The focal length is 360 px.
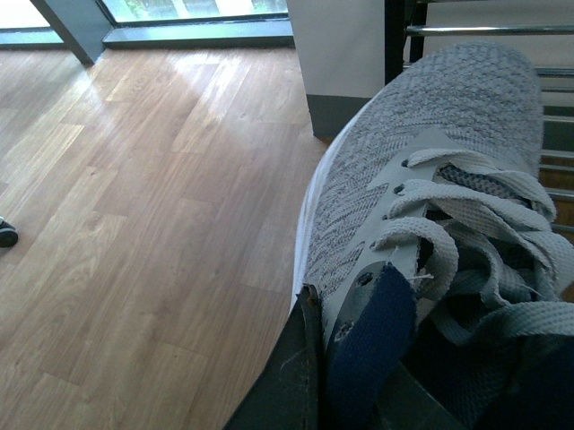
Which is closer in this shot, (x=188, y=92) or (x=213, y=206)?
(x=213, y=206)

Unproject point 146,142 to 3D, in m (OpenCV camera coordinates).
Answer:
(-0.369, -0.203, 0.939)

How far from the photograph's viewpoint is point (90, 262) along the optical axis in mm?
767

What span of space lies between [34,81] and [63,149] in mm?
474

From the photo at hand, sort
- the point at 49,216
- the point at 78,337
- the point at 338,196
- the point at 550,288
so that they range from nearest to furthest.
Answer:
1. the point at 550,288
2. the point at 338,196
3. the point at 78,337
4. the point at 49,216

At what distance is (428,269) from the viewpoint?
0.082 m

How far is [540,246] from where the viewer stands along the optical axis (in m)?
0.092

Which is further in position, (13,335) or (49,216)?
(49,216)

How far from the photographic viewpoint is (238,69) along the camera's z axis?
102.4 centimetres

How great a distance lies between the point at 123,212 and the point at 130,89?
49.4cm

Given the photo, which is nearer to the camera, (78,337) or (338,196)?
(338,196)

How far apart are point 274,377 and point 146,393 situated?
0.631 m

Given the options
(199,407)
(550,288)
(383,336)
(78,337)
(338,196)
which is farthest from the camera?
(78,337)

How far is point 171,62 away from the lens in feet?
3.713

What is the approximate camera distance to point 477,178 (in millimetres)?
107

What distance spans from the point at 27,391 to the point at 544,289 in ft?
2.701

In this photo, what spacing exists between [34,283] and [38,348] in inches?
6.29

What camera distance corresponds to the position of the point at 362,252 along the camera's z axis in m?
0.089

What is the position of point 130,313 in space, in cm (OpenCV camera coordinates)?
(-29.6, 17.9, 67.5)

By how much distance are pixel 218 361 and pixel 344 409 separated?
0.578 metres

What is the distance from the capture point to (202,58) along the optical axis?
1.100m

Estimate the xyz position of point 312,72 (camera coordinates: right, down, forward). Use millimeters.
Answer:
(46, -264, 638)

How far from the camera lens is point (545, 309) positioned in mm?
78
